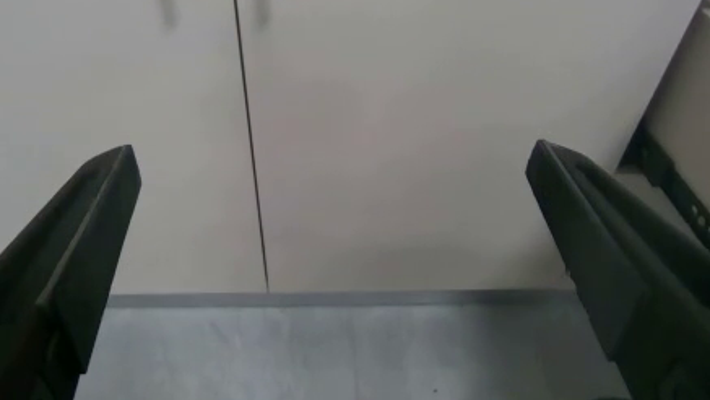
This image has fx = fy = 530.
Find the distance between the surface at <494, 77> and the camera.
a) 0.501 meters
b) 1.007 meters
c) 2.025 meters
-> a
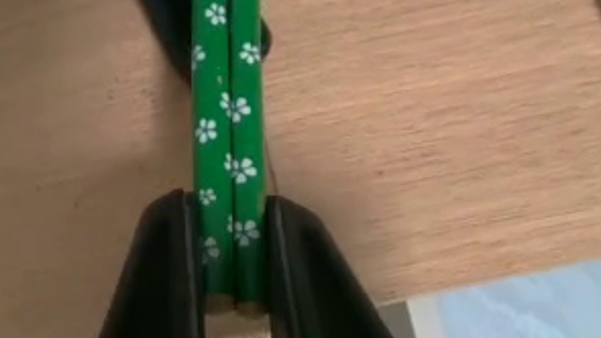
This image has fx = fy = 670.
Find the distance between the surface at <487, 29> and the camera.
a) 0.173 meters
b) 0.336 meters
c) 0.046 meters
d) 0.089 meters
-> a
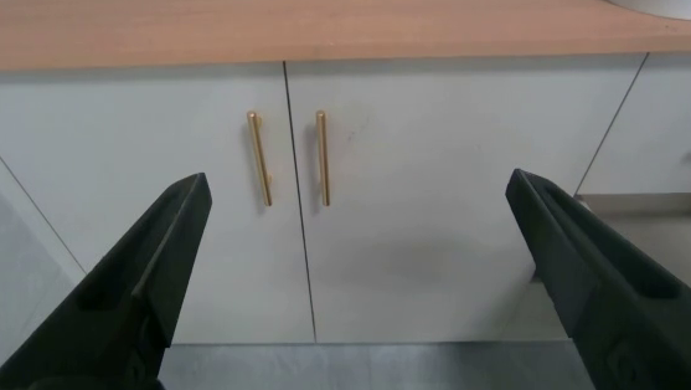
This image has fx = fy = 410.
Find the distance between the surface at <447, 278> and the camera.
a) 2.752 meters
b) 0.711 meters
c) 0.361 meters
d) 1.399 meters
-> b
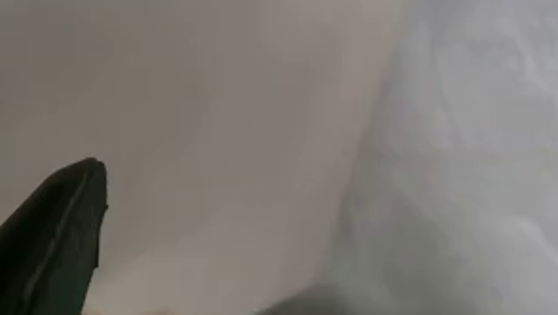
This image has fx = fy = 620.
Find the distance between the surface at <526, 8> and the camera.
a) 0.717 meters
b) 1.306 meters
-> a
